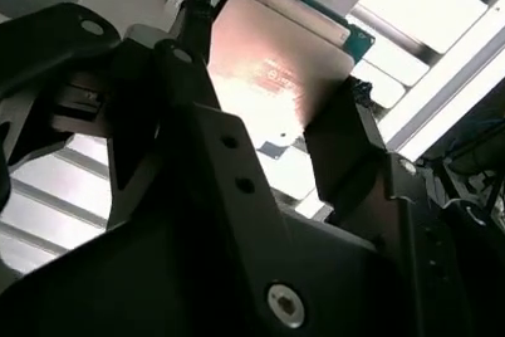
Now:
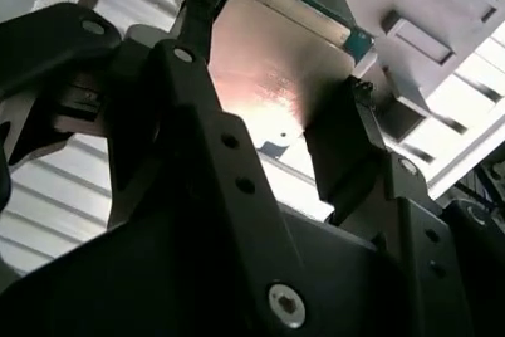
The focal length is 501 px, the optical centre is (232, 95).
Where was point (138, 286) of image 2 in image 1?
on the gripper
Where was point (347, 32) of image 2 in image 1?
moved
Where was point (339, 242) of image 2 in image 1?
on the gripper
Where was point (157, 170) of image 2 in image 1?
on the gripper
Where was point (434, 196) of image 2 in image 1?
hidden
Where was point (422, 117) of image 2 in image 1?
hidden
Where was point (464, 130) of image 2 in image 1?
hidden
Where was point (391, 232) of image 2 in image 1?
on the gripper
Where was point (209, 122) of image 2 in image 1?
on the gripper
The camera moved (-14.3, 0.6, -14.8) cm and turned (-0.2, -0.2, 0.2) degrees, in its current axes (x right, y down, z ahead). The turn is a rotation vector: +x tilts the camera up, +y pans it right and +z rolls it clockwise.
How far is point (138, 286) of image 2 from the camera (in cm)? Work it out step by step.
Same point in image 1: it moves with the camera, so can't triangulate
Depth by eye ≈ 6.5 cm
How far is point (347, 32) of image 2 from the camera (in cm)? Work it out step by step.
Same point in image 1: it moved, so can't triangulate
Depth by eye ≈ 14.1 cm
